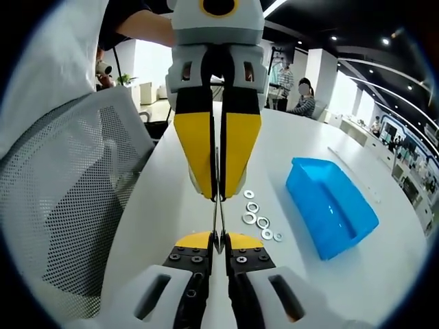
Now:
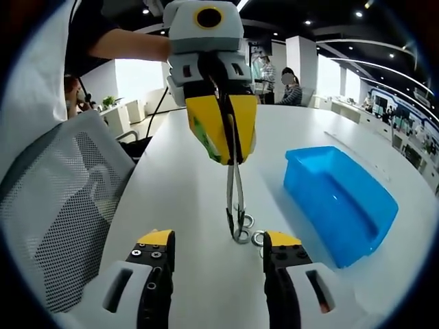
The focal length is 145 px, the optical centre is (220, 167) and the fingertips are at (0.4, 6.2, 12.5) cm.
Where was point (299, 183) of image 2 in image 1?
[298, 186]
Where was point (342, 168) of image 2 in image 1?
[336, 181]
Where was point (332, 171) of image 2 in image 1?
[327, 182]
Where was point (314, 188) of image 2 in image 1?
[310, 192]
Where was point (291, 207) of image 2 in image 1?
[289, 203]
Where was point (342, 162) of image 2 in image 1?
[337, 177]
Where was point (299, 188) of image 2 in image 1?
[298, 189]
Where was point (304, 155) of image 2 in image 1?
[306, 163]
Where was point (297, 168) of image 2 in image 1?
[299, 173]
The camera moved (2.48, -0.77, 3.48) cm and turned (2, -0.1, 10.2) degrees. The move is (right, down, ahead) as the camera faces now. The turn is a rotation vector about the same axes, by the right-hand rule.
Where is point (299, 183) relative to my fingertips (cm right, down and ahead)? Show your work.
Match in image 1: (298, 186)
Lens distortion: too large to triangulate
Estimated depth: about 16.3 cm
Right of the camera: about 9.9 cm
Down from the camera: about 2.0 cm
From the fingertips = (right, down, depth) - fingertips = (9.9, 2.0, 16.3) - (0.4, 6.2, 12.5) = (9.5, -4.2, 3.8) cm
Between the fingers? no
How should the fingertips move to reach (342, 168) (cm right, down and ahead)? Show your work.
Match in image 1: (336, 181)
Lens distortion: too large to triangulate
Estimated depth: about 18.1 cm
Right of the camera: about 20.6 cm
Down from the camera: about 0.1 cm
From the fingertips = (right, down, depth) - fingertips = (20.6, 0.1, 18.1) - (0.4, 6.2, 12.5) = (20.2, -6.1, 5.6) cm
Between the fingers? no
